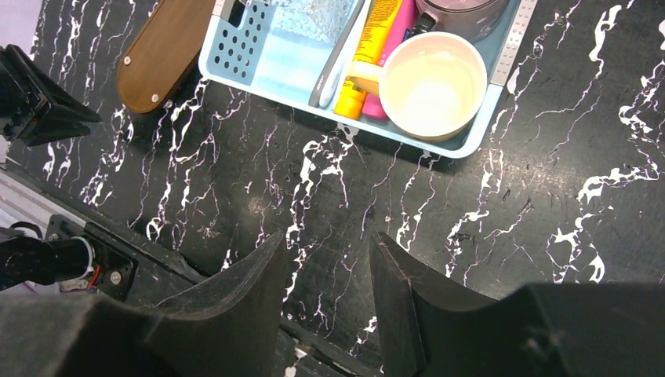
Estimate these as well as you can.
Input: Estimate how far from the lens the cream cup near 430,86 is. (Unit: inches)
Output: 10.5in
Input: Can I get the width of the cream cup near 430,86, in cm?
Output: 8.0cm
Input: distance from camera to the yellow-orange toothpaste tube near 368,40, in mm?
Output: 359mm
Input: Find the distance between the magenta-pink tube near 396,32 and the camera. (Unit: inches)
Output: 13.4in
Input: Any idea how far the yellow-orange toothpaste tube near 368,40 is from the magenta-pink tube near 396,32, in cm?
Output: 3.1cm
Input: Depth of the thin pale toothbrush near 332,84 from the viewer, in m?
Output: 0.386m
